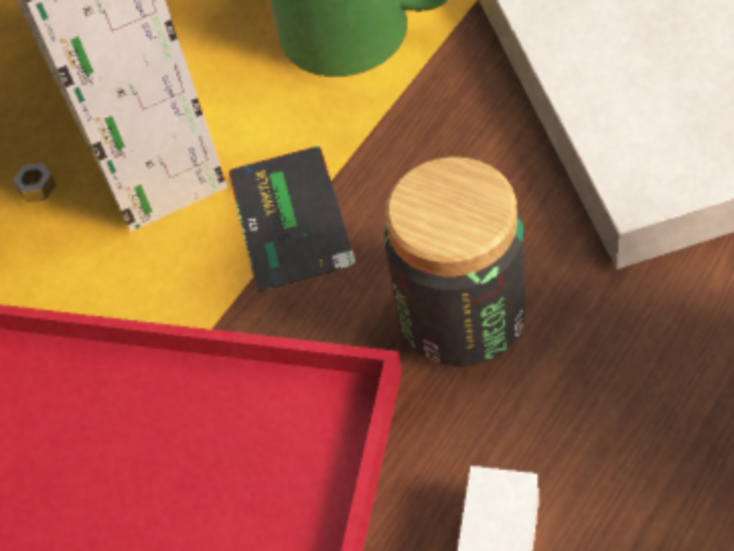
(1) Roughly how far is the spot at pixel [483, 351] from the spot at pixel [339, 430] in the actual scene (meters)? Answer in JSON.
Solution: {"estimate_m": 0.079}
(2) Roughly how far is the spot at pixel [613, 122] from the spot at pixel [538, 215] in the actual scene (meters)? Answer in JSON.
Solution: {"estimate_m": 0.062}
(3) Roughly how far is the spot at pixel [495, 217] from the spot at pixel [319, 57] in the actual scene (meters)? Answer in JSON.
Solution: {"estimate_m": 0.220}
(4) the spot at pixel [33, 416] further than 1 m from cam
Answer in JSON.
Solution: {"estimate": false}
